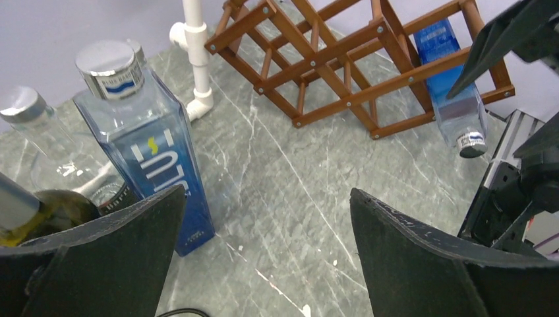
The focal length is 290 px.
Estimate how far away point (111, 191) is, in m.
0.33
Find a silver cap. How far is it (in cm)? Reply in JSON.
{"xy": [107, 64], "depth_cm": 17.0}
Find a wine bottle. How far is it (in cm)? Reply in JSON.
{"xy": [37, 214], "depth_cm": 20.5}
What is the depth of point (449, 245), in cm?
7.7
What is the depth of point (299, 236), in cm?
44.1
